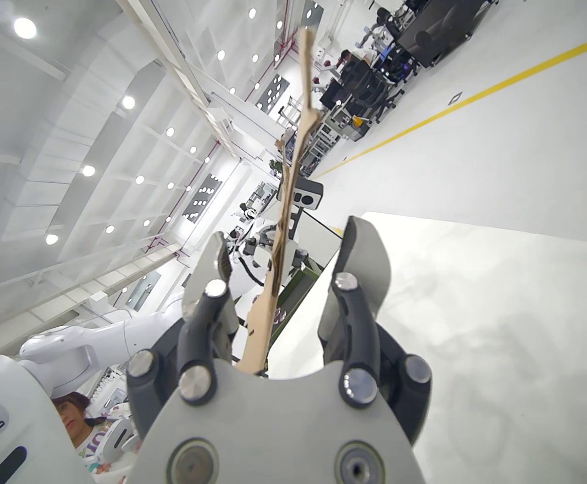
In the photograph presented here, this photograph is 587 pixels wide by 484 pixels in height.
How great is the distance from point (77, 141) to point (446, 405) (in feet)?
16.711

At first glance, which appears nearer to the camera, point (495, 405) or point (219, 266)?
point (219, 266)

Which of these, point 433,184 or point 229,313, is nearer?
point 229,313

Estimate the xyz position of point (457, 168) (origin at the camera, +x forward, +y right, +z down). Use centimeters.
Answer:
(138.8, 111.6, -40.2)

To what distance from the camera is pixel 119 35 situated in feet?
9.215

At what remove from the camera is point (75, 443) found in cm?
65.6

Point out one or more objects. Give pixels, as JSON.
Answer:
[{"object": "cardboard", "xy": [284, 221]}]

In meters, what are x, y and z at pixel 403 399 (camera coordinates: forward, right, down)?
(0.057, 0.032, 0.048)

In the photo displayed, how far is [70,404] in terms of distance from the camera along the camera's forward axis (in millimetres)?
709

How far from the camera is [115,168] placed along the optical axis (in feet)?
14.253

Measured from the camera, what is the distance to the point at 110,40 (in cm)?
275.3

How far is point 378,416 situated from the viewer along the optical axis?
0.051 m

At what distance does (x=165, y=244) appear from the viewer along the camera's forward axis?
688.7cm

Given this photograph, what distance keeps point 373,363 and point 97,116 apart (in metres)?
4.970

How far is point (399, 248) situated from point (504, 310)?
0.776 feet

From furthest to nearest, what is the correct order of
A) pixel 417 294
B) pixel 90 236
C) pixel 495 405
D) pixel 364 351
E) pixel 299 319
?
pixel 90 236 → pixel 299 319 → pixel 417 294 → pixel 495 405 → pixel 364 351

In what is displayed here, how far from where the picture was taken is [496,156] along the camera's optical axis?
1144 mm

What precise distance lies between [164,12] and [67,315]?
228.57 inches
